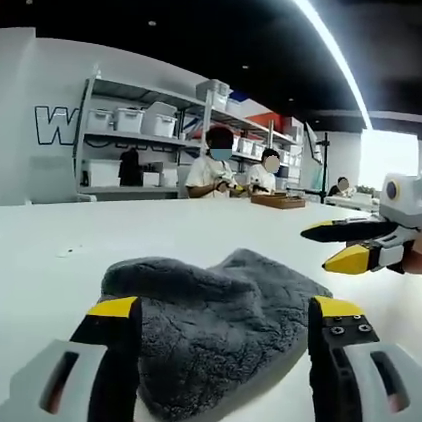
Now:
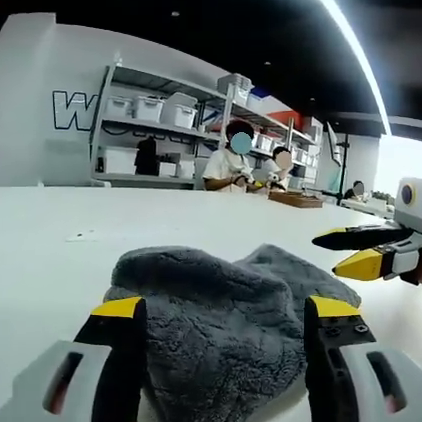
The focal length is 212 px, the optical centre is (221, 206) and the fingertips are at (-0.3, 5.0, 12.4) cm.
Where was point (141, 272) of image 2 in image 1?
[125, 281]
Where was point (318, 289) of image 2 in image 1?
[286, 287]
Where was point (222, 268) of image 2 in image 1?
[194, 274]
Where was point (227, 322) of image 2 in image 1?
[199, 319]
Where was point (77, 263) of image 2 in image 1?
[69, 277]
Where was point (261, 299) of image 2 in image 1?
[230, 299]
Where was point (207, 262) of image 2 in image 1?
[180, 269]
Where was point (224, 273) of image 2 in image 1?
[196, 278]
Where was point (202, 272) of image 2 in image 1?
[176, 278]
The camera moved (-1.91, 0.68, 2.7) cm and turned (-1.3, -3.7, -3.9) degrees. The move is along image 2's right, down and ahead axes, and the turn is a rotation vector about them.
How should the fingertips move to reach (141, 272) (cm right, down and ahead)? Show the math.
Same point in image 1: (125, 281)
Lens distortion: too large to triangulate
Estimated depth ≈ 15.8 cm
Right of the camera ≈ -6.5 cm
Down from the camera ≈ 5.3 cm
Offset = (right, down, depth) − fingertips = (-6.5, 5.3, 15.8) − (-0.3, 5.0, 12.4) = (-6.2, 0.3, 3.4) cm
Between the fingers? no
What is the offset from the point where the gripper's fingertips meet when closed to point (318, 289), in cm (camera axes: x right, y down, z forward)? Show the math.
Same point in image 1: (286, 287)
Lens distortion: too large to triangulate
Estimated depth ≈ 19.2 cm
Right of the camera ≈ 10.1 cm
Down from the camera ≈ 8.6 cm
Offset = (right, down, depth) − fingertips = (10.1, 8.6, 19.2) − (-0.3, 5.0, 12.4) = (10.4, 3.6, 6.8) cm
Between the fingers? no
